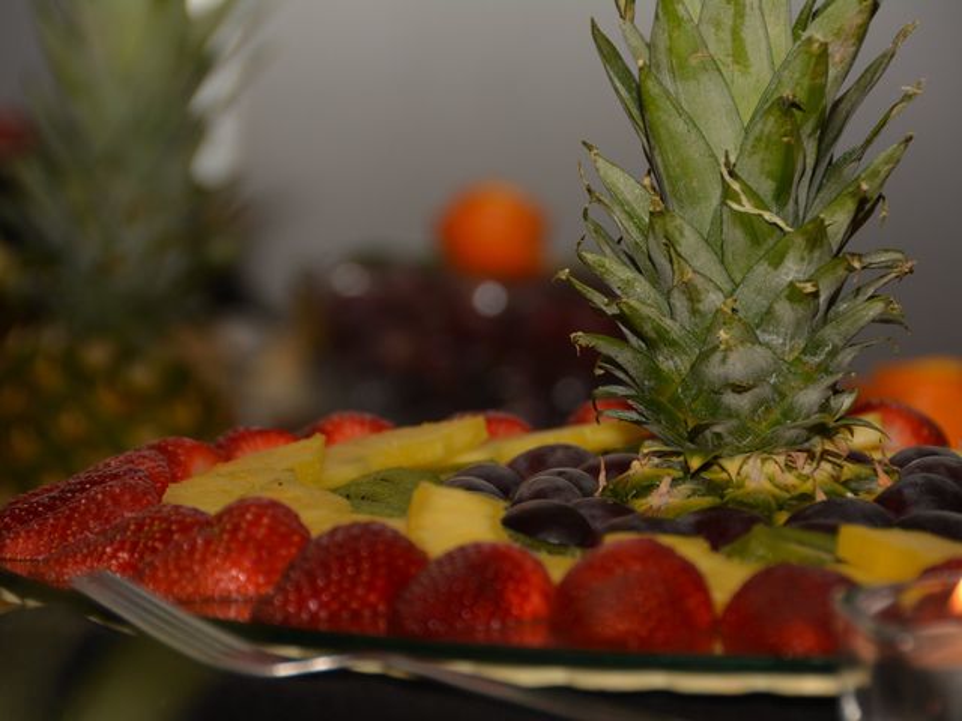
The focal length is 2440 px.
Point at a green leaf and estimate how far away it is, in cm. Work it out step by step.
Location: (854, 102)
Edges: (812, 185), (911, 23)
Size in the image = sqrt((911 - 812)^2 + (185 - 23)^2) = 190 px
Real size ≈ 4.9 cm
Depth = focal length * real size / size in the image = 2440 * 4.9 / 190 = 62.9 cm
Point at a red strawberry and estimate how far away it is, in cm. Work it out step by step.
Location: (122, 544)
Edges: (36, 576), (203, 512)
Size in the image = sqrt((203 - 36)^2 + (576 - 512)^2) = 179 px
Real size ≈ 4.4 cm
Depth = focal length * real size / size in the image = 2440 * 4.4 / 179 = 60.0 cm
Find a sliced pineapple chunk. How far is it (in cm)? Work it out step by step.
Location: (558, 436)
Edges: (454, 458), (644, 430)
Size in the image = sqrt((644 - 454)^2 + (458 - 430)^2) = 192 px
Real size ≈ 5.6 cm
Depth = focal length * real size / size in the image = 2440 * 5.6 / 192 = 71.2 cm
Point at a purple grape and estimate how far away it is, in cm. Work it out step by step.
Location: (840, 515)
Edges: (788, 517), (890, 514)
Size in the image = sqrt((890 - 788)^2 + (517 - 514)^2) = 102 px
Real size ≈ 2.5 cm
Depth = focal length * real size / size in the image = 2440 * 2.5 / 102 = 59.8 cm
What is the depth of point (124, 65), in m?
1.229
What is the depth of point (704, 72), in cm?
61.5
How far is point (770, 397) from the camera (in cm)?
61.8
